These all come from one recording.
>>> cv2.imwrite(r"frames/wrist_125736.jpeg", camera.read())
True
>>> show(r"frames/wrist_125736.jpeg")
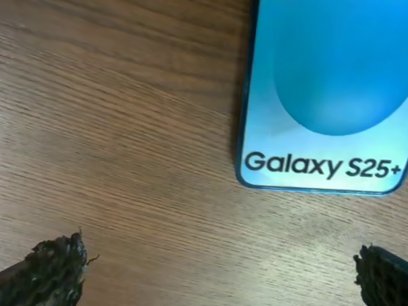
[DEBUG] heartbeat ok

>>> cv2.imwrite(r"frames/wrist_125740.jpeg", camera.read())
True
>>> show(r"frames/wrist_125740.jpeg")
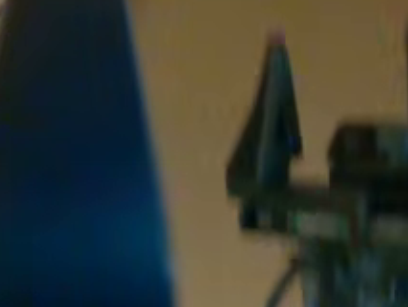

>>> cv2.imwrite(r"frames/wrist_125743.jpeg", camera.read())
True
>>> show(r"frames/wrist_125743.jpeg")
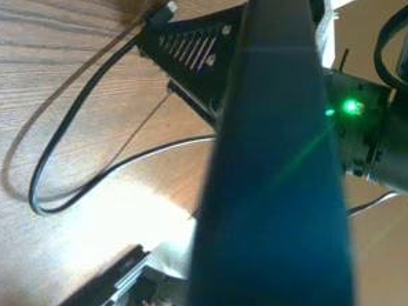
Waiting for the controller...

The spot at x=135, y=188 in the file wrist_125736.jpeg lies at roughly 5.6 inches from the camera.
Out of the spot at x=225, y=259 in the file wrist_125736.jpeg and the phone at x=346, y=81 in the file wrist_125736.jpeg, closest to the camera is the phone at x=346, y=81 in the file wrist_125736.jpeg.
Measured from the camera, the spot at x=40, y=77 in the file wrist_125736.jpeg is 4.8 inches away.
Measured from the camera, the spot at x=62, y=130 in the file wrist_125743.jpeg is 11.7 inches away.
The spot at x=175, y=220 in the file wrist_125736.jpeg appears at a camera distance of 5.8 inches.
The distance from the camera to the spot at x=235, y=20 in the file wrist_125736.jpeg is 4.3 inches.
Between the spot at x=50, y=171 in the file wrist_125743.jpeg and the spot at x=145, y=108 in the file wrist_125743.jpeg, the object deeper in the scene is the spot at x=145, y=108 in the file wrist_125743.jpeg.
